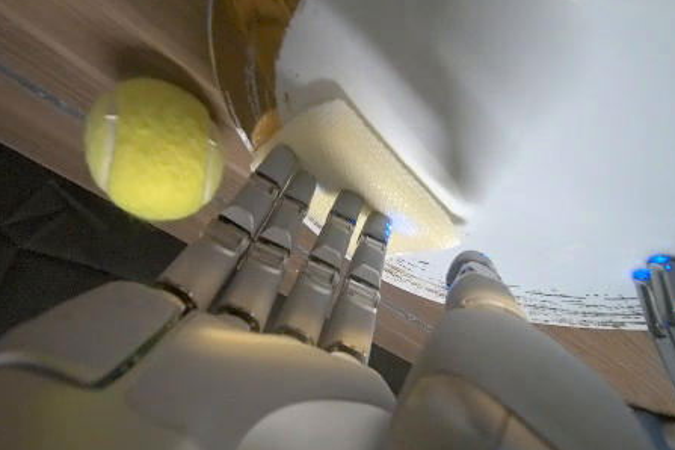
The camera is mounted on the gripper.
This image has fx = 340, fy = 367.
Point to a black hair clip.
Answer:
I can't see the black hair clip here.
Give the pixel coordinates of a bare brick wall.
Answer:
I can't tell, because I don't see any bare brick wall.
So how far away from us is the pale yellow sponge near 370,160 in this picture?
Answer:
Around 0.129 meters.
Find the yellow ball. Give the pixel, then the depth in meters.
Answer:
153,148, 0.140 meters
